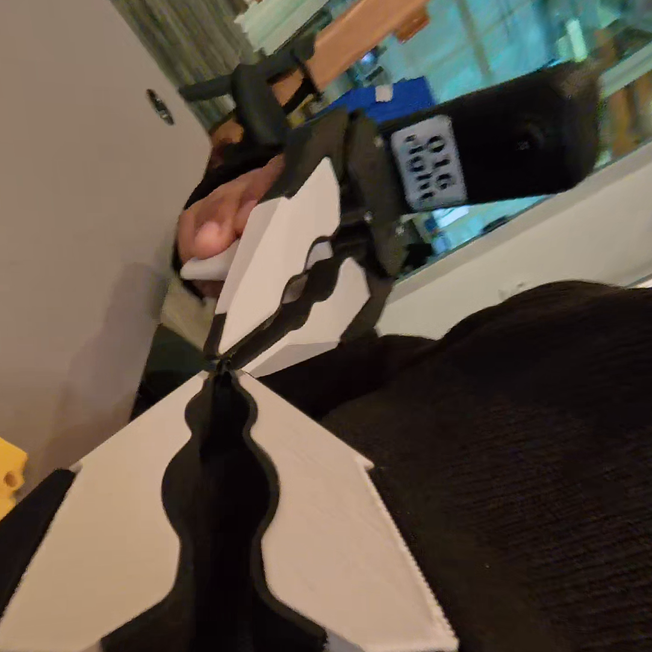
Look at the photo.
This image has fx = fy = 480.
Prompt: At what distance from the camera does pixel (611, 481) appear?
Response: 21.7cm

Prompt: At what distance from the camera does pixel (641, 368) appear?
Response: 26.0cm

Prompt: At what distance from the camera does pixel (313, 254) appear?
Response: 24.1cm

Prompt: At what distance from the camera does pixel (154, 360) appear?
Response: 30.5cm

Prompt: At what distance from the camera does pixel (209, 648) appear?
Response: 17.0cm

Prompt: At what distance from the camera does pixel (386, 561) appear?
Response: 7.4cm

